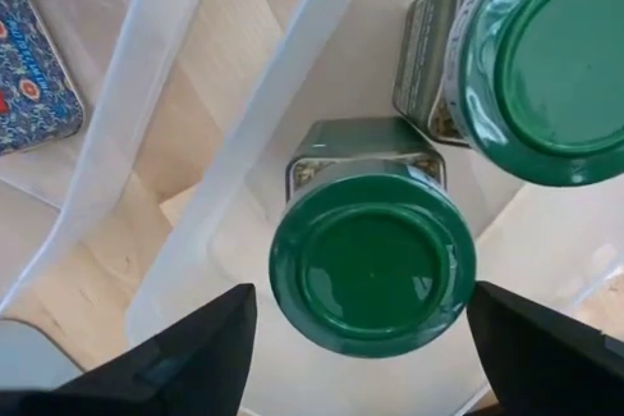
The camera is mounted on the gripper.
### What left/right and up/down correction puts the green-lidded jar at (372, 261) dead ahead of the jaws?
right: 0.0cm, up: 1.6cm

